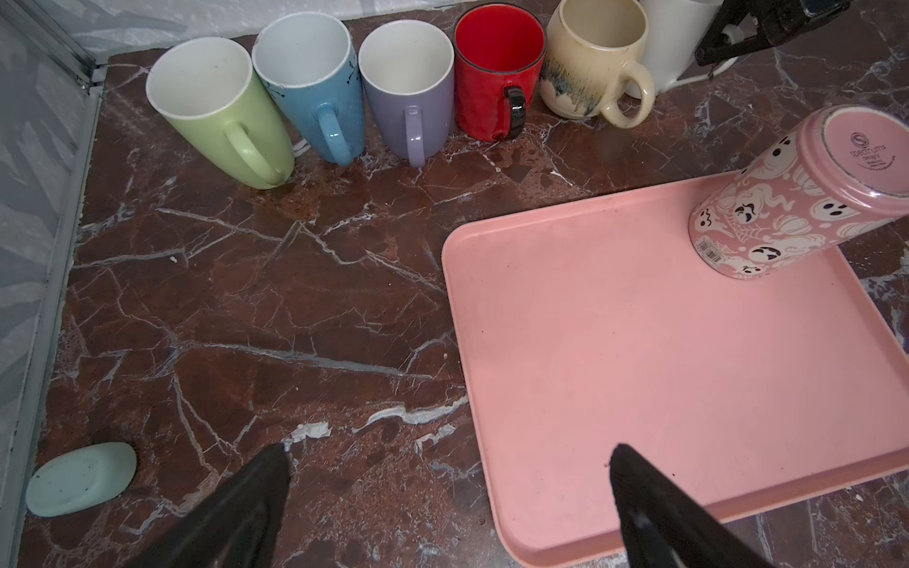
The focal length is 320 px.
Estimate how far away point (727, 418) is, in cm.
26.9
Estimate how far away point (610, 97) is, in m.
0.32
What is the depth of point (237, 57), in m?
0.27
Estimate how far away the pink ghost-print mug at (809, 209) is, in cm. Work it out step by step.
Actual size ~ 8.4 cm
Edge pixels: (781, 139), (826, 248)
Size in the image = sqrt((826 - 781)**2 + (248 - 139)**2) = 118 px
Distance from the camera = focal length * actual size / size in the image = 320 * 8.4 / 118 = 22.8 cm
